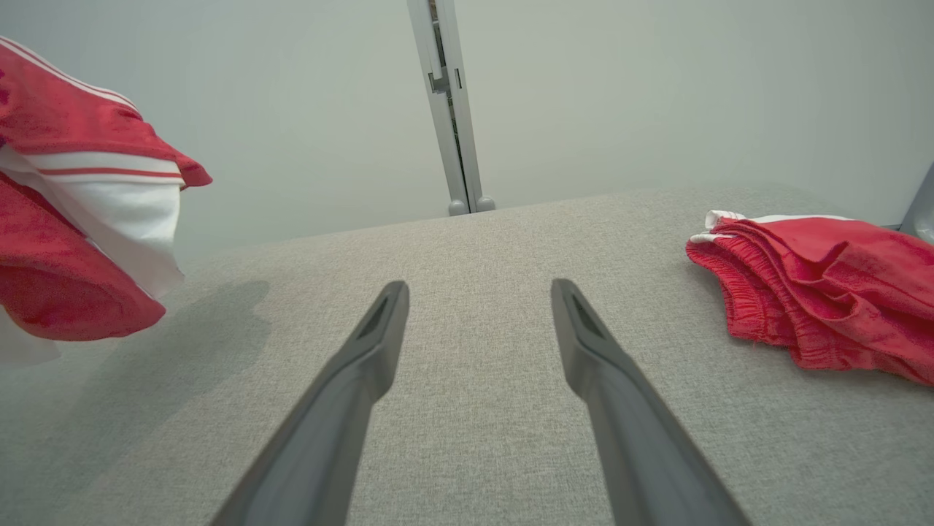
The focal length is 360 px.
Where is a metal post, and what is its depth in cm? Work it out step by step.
Position in the image: (449, 109)
Edges: (430, 108), (468, 101)
Size in the image = √((468 - 430)² + (108 - 101)²) = 39 px
Physical size ≈ 7.7 cm
Depth = focal length × physical size / size in the image = 360 × 7.7 / 39 = 71.1 cm
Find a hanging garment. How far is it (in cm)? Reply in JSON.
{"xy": [81, 220], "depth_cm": 21.0}
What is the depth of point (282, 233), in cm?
88.2
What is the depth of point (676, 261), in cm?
31.0
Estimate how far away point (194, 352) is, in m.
0.313
